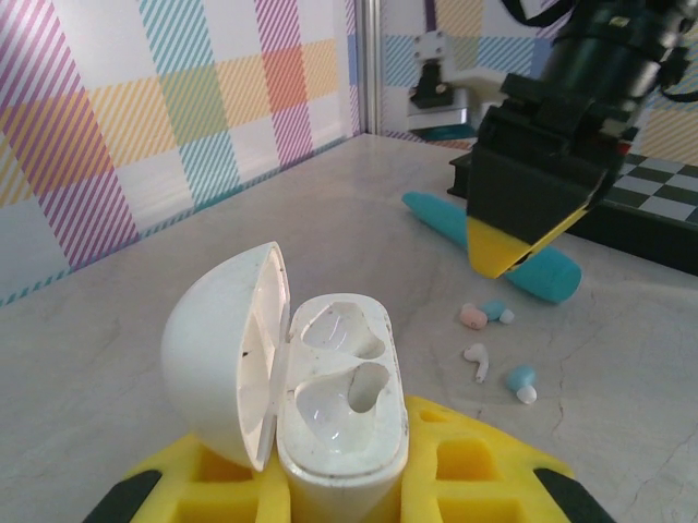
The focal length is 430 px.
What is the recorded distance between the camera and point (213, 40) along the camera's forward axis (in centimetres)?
55.7

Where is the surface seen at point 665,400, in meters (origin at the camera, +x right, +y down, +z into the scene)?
(0.216, 0.092, 0.284)

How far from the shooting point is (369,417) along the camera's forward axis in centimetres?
6.8

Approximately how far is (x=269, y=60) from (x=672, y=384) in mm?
620

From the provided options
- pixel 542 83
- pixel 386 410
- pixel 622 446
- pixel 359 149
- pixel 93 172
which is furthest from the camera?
pixel 359 149

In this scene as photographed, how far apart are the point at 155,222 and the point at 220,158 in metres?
0.133

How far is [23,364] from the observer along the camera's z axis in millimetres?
346

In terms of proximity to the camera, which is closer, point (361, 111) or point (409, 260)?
point (409, 260)

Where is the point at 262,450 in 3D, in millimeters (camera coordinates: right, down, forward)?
(-11, 27, 60)

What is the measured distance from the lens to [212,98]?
0.577 meters

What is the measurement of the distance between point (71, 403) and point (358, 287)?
0.248 m

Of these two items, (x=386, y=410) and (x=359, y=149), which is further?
(x=359, y=149)

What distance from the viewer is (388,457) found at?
2.33 inches

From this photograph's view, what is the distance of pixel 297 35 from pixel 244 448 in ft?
2.391

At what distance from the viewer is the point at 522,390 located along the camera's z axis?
287 mm

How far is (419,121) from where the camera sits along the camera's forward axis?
271mm

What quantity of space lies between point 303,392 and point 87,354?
1.156 ft

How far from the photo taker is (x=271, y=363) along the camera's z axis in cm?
7.4

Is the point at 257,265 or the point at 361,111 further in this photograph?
the point at 361,111

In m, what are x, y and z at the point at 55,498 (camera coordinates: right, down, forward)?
(-0.170, 0.140, 0.251)

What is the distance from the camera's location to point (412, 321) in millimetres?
363

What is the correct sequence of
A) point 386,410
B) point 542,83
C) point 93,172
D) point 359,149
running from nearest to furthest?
point 386,410 < point 542,83 < point 93,172 < point 359,149

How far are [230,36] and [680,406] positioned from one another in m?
0.622
